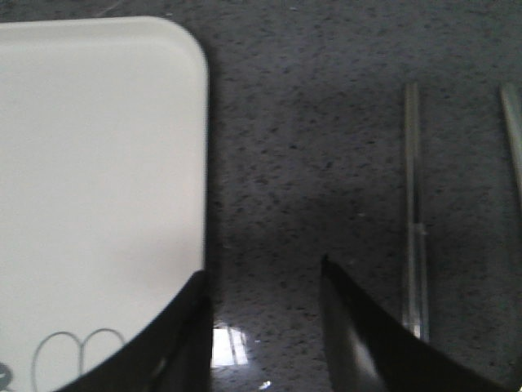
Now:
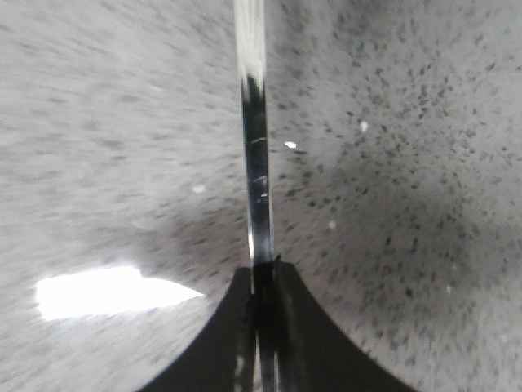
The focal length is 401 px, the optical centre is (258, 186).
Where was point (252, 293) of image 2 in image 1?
on the gripper
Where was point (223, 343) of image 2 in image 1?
on the gripper
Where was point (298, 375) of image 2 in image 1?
on the gripper
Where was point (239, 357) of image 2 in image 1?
on the gripper
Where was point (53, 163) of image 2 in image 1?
[361, 181]
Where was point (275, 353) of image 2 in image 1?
on the gripper
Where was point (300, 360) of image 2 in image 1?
on the gripper
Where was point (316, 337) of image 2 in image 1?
on the gripper
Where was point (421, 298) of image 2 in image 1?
out of view
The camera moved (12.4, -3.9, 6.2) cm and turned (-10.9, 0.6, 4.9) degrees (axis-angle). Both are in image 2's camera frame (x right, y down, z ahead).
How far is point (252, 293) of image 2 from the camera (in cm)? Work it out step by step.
In image 1: it moves with the camera, so can't triangulate
Estimated depth: about 9.8 cm
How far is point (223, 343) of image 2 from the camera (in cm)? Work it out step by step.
In image 1: it moves with the camera, so can't triangulate
Estimated depth: about 7.6 cm
